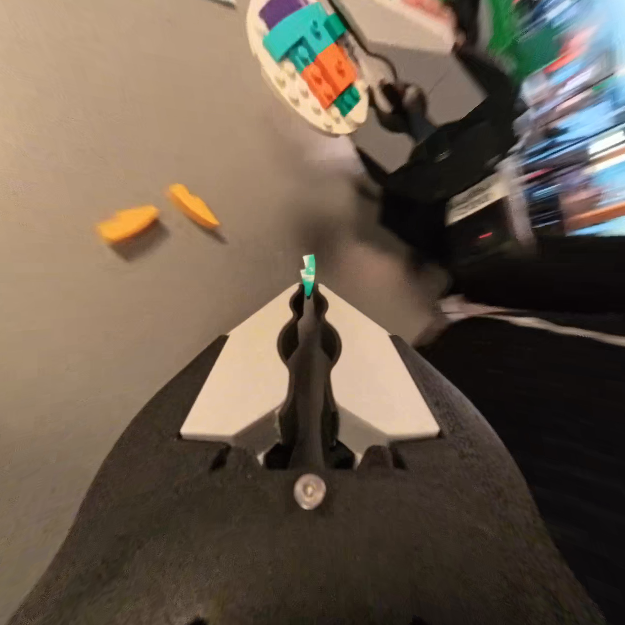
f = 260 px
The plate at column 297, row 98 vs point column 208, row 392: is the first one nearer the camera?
no
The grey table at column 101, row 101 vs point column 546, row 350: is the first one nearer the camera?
yes
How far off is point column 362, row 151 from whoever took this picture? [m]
0.177 m
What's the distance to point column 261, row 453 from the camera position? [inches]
2.9 in
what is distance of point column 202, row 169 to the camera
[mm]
148 mm
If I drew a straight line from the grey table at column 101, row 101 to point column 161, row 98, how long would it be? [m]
0.030 m
